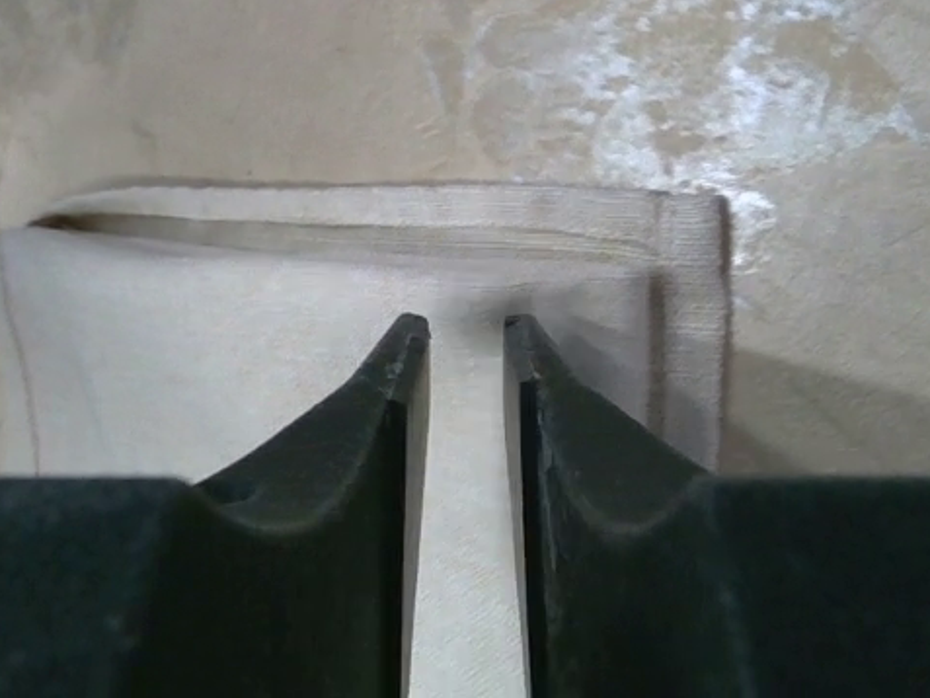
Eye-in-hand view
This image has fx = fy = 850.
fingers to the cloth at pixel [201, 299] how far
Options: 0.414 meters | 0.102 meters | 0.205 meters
0.102 meters
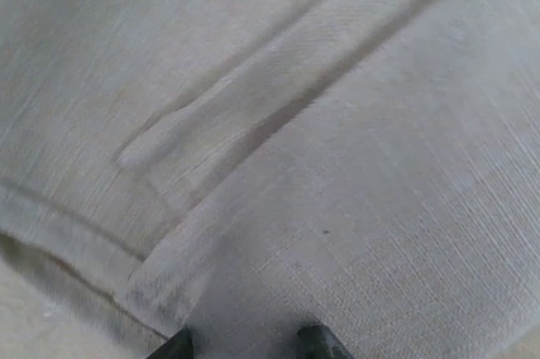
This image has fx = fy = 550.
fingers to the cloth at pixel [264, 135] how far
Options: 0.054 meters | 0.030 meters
0.054 meters
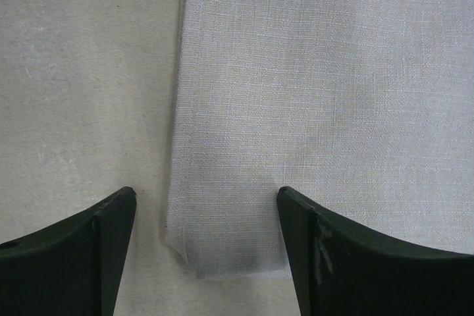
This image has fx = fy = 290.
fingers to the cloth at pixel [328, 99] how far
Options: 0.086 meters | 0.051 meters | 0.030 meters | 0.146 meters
0.086 meters
